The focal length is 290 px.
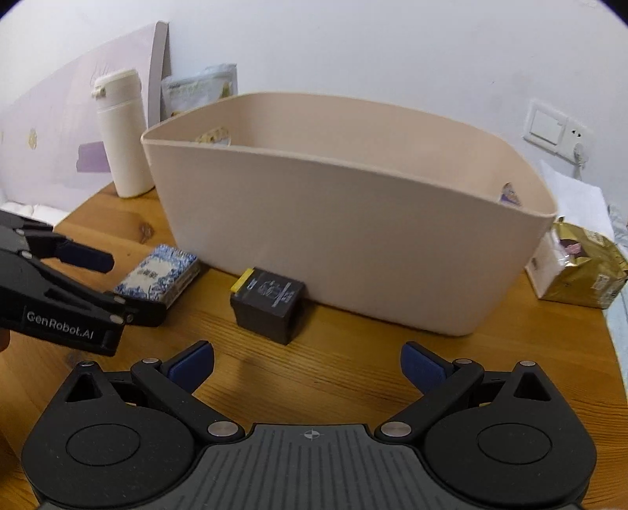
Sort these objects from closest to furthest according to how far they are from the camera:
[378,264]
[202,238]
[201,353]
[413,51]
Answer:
[201,353] → [378,264] → [202,238] → [413,51]

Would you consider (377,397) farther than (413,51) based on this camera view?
No

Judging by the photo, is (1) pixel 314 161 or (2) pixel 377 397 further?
(2) pixel 377 397

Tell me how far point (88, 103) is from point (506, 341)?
1.001 m

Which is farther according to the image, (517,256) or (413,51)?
(413,51)

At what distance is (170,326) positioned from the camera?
20.0 centimetres

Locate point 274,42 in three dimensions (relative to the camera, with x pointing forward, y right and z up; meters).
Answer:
(0.438, -0.072, 0.460)

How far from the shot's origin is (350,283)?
18.2 cm

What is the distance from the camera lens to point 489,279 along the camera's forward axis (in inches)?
5.68

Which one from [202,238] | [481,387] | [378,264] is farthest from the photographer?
[202,238]

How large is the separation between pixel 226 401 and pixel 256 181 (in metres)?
0.130

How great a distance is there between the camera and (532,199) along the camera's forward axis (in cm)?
15.9

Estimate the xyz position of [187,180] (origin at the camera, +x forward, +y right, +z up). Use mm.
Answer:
(168, -79, 61)

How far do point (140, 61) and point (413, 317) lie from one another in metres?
0.741

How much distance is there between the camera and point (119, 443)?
0.045m

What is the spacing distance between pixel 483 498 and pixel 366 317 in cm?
18.1

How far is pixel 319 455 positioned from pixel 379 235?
0.384ft

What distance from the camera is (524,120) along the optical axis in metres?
0.390

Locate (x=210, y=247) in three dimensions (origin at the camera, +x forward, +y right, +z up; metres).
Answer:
(0.212, -0.076, 0.022)

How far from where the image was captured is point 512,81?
1.154 ft

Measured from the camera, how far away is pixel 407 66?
0.410m

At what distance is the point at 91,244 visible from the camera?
0.272 meters

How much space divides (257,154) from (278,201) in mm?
29
